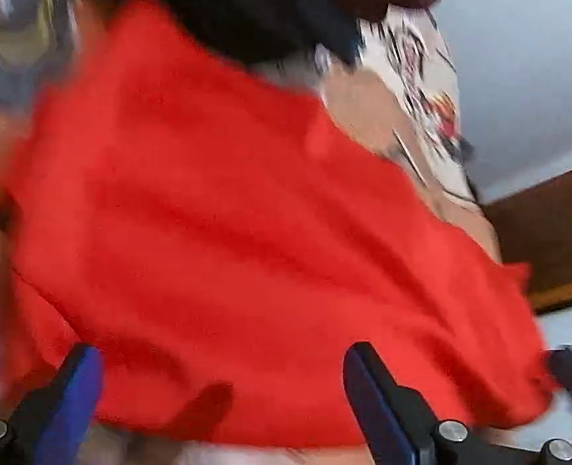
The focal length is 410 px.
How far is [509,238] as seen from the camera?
205.0cm

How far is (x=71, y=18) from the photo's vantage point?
8.90 inches

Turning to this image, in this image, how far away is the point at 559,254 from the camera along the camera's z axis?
176.3cm

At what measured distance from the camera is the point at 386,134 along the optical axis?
0.449 meters

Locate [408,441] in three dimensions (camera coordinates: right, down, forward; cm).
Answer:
(2.9, 4.5, 7.9)

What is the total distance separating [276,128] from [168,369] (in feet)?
0.576

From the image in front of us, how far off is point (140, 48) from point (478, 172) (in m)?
2.337

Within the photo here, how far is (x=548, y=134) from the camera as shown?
71.71 inches

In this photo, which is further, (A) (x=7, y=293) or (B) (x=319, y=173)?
(B) (x=319, y=173)

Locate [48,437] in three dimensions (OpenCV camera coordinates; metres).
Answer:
(-0.050, 0.045, 0.069)

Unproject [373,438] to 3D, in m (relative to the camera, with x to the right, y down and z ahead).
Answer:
(0.024, 0.053, 0.095)

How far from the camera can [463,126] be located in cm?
190.7

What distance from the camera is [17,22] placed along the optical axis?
0.187 metres

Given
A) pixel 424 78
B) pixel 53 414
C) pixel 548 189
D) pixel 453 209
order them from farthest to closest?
pixel 548 189, pixel 424 78, pixel 453 209, pixel 53 414

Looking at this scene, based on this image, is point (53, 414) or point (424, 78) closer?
point (53, 414)

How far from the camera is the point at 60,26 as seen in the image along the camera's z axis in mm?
218

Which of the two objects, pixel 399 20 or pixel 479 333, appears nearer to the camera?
pixel 479 333

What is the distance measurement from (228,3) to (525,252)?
216.4 cm

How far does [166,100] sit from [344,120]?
8.71 inches

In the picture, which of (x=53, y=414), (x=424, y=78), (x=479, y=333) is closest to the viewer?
(x=53, y=414)

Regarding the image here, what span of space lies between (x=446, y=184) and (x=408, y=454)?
0.661 m

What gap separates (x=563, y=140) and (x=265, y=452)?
2364 millimetres

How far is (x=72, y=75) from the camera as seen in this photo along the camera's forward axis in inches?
8.80
